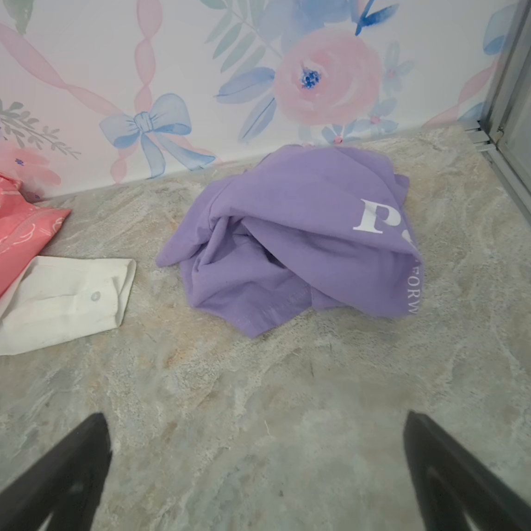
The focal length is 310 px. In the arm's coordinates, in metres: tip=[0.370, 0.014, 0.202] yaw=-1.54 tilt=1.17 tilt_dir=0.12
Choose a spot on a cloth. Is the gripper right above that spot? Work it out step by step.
Cloth: pixel (292, 236)
Spot straight below the gripper: (306, 489)
Offset right in the image ≈ 0.012 m, after correcting for the viewing angle (in raw pixels, the point is left of the landing spot)
Offset up in the image ≈ 0.181 m
Image right, in the arm's axes = (cos(yaw), sin(yaw)) = (cos(-1.54), sin(-1.54)) = (0.031, -1.000)
Image up, in the arm's axes = (-sin(yaw), cos(yaw)) = (1.000, 0.031)
Move = offset right × image right + offset up × image up = 0.012 × (0.031, -1.000) + 0.181 × (1.000, 0.031) = (0.181, -0.006) m
Target = tip + move = (0.370, 0.014) + (0.181, -0.006) = (0.551, 0.008) m
Length of the move = √(0.181² + (-0.006)²) = 0.181 m
Lined up (within 0.02 m)? 0.181 ≥ 0.02, so no
